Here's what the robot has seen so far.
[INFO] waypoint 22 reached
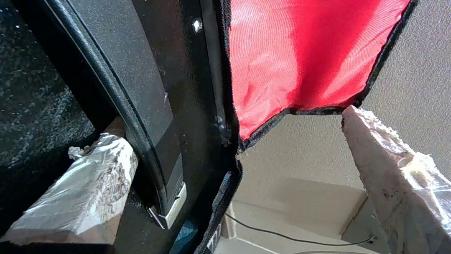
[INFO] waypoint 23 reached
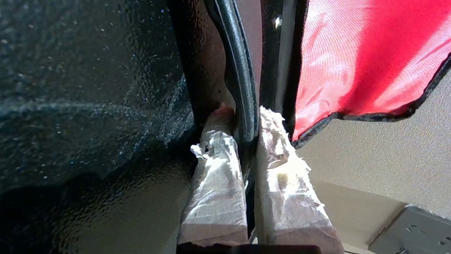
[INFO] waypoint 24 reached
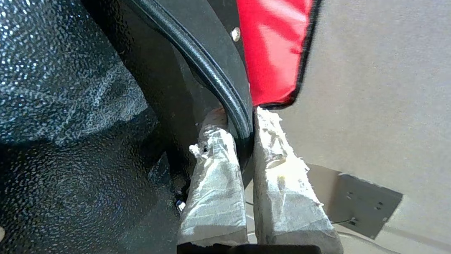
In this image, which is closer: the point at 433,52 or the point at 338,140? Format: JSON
{"value": "point at 433,52"}
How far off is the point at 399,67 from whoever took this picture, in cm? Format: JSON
{"value_cm": 26.6}
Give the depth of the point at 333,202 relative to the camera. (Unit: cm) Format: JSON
{"value_cm": 48.9}
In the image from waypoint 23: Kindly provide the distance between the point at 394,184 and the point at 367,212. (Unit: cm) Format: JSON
{"value_cm": 9.5}
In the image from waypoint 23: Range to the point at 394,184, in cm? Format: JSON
{"value_cm": 40.3}
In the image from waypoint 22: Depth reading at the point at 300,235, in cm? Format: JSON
{"value_cm": 65.2}
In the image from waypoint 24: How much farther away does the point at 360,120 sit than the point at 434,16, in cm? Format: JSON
{"value_cm": 10.9}
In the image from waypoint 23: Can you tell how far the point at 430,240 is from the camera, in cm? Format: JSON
{"value_cm": 42.7}
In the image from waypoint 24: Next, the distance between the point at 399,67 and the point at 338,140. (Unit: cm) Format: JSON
{"value_cm": 13.6}
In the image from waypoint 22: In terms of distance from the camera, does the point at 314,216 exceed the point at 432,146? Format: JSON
{"value": true}
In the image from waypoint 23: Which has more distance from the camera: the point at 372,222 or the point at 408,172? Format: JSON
{"value": "point at 372,222"}
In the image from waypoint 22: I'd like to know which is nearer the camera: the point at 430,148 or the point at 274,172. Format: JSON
{"value": "point at 430,148"}
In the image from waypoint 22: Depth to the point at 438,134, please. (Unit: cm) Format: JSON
{"value_cm": 31.1}
